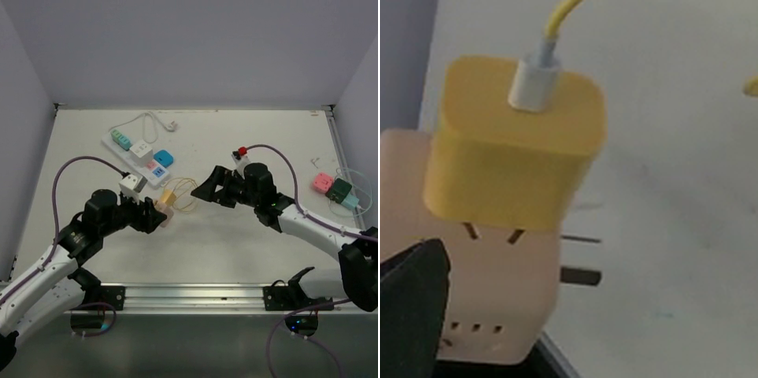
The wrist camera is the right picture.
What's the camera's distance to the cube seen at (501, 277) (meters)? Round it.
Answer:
around 0.21 m
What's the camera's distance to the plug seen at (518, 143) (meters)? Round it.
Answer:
around 0.18 m
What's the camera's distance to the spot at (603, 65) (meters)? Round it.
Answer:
around 0.44 m
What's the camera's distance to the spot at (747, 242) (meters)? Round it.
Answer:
around 0.33 m
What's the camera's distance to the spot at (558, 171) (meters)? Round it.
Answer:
around 0.19 m
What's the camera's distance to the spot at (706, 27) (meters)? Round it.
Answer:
around 0.36 m
